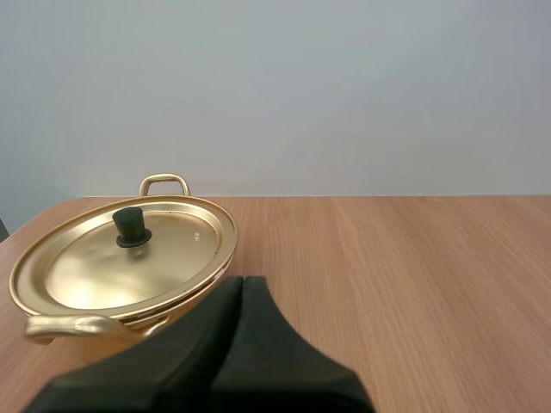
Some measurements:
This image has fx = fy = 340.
camera depth of the surface at (312, 132): 458 millimetres
the surface at (422, 85) camera distance: 426 millimetres
distance from camera to the surface at (238, 221): 443 millimetres
